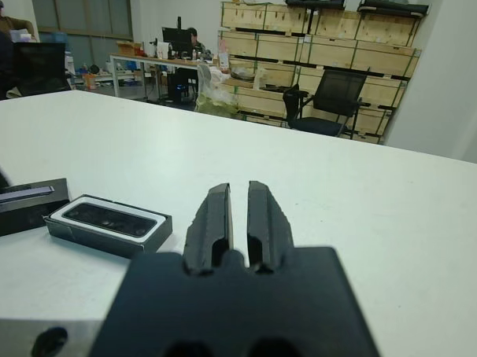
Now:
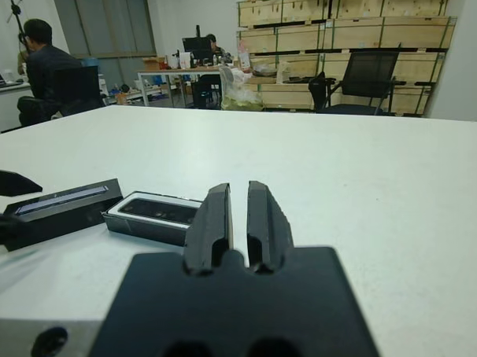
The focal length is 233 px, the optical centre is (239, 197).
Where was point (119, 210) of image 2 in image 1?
[63, 215]
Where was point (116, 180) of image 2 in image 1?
[64, 180]
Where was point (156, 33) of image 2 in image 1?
[134, 17]
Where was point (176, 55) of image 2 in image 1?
[154, 43]
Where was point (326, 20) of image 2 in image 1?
[305, 34]
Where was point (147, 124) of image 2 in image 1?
[111, 117]
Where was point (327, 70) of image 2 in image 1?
[301, 83]
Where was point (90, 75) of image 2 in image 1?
[55, 53]
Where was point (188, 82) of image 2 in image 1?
[164, 73]
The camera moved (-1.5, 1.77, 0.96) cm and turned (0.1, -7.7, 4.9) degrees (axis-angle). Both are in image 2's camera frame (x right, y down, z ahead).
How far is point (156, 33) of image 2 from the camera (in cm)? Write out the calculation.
Same point in image 1: (134, 17)
Lens distortion: small
With the camera's turn undone = (134, 17) rotated by (-0.1, 7.7, -4.9) degrees = (156, 35)
Disparity in y = 35 - 33 = 2 px, too small to triangulate
Depth: about 438.2 cm
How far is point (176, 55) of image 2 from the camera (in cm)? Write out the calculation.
Same point in image 1: (154, 43)
Lens distortion: small
With the camera's turn undone = (154, 43) rotated by (-0.1, 7.7, -4.9) degrees = (176, 56)
Disparity in y = 56 - 55 = 1 px, too small to triangulate
Depth: about 360.0 cm
